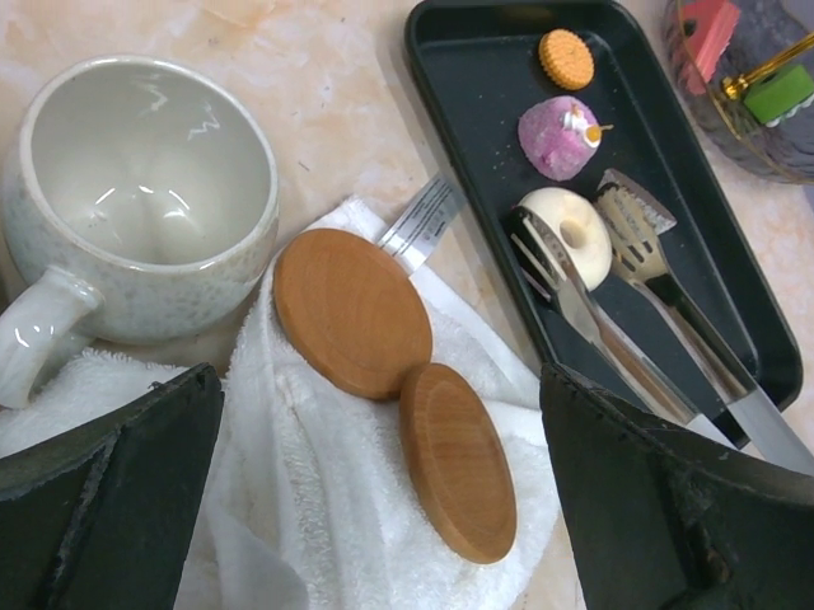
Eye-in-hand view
Which way would a fan aimed from the orange biscuit at the white mug push the air, right or left as seen by the camera? -> Left
If you stuck a marker halfway between the white mug and the white doughnut, which side of the marker would the white doughnut be on, left or right? -> Right
Does a leftward nudge carry the white doughnut toward the centre or away from the centre of the image? -> Toward the centre
Where, left or right, would the orange biscuit be in a left-right mirrored copy of the picture? -> Left
